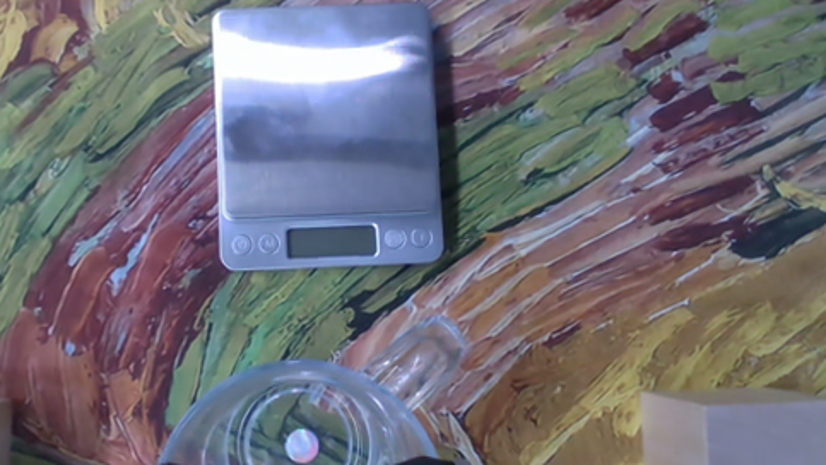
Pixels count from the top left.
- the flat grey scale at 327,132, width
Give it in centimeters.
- 10.5 cm
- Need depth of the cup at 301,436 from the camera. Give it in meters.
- 0.358 m
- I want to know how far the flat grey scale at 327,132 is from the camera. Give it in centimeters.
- 36.6 cm
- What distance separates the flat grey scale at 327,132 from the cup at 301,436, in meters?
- 0.143 m
